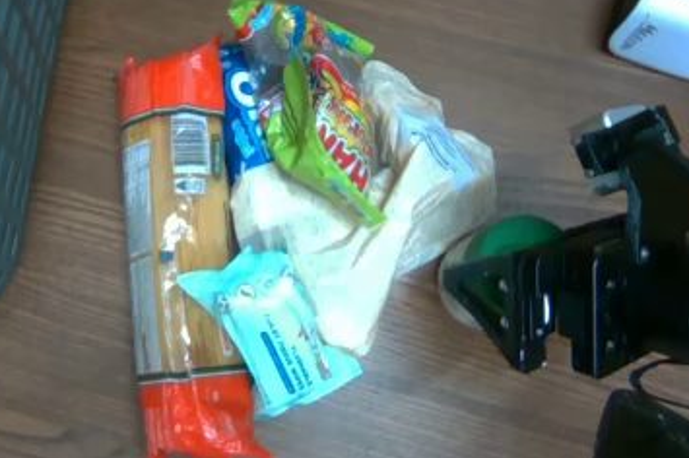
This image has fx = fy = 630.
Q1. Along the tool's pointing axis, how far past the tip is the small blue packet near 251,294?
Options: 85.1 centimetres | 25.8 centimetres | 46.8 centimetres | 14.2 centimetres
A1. 25.8 centimetres

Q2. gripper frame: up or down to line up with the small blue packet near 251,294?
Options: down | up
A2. down

